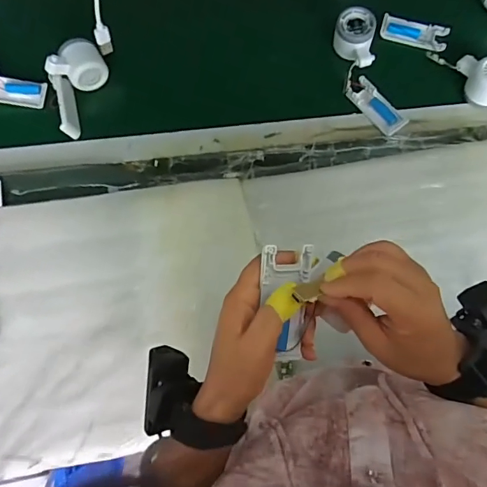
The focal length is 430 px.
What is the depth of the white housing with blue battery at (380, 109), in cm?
65.3
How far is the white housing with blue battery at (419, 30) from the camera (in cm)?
68.4
